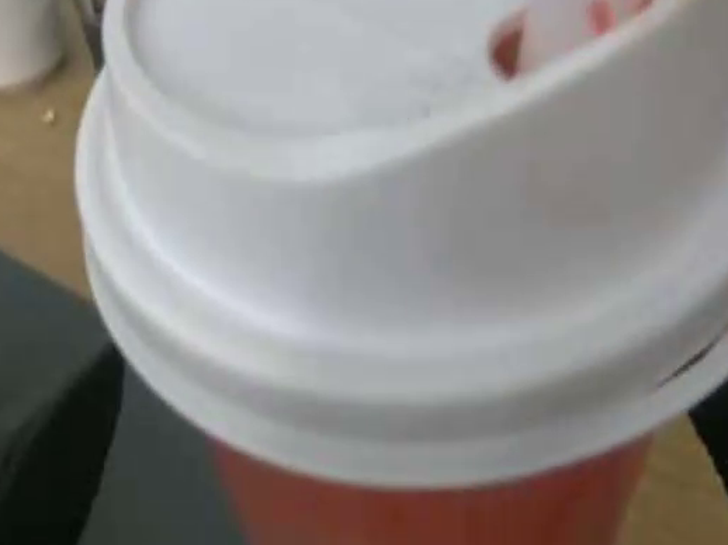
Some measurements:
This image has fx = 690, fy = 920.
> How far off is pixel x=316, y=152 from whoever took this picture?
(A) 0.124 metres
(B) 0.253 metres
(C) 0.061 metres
C
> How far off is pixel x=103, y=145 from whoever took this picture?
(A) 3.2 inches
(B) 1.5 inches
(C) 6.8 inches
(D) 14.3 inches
A
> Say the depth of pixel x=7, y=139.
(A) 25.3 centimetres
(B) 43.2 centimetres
B
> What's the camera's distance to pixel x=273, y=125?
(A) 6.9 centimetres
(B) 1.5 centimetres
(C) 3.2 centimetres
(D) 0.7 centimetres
A
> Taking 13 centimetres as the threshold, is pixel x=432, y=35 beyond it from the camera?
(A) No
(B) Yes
A
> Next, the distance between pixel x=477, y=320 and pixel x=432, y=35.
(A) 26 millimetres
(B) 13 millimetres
A
